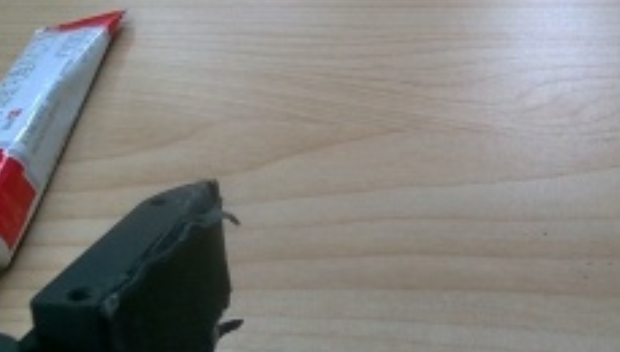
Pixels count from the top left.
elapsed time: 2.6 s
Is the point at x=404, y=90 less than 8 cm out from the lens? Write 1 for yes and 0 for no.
0
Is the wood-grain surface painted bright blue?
No, it's light brown.
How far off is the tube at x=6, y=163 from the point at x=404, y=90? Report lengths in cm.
11.1
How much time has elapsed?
2.6 s
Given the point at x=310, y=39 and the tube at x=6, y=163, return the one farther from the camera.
point at x=310, y=39
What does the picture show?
A red and white package or tube lies on a light wood-grain surface, with a dark gripper part at the lower left.
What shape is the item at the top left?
Long and narrow, with a flat end.
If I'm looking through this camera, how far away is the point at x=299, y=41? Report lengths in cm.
21.2
